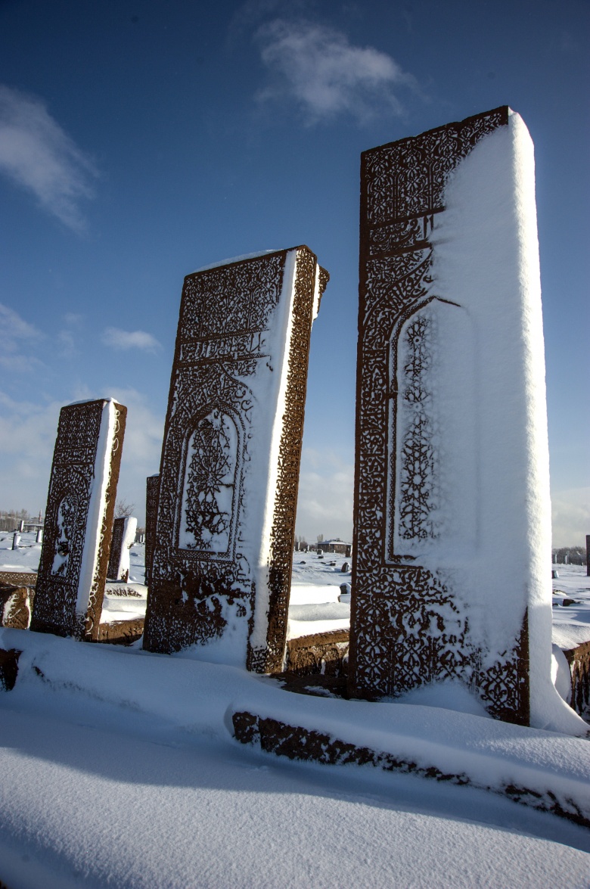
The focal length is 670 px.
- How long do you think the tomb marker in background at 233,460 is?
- 2.4m.
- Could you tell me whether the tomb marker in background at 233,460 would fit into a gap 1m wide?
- Yes.
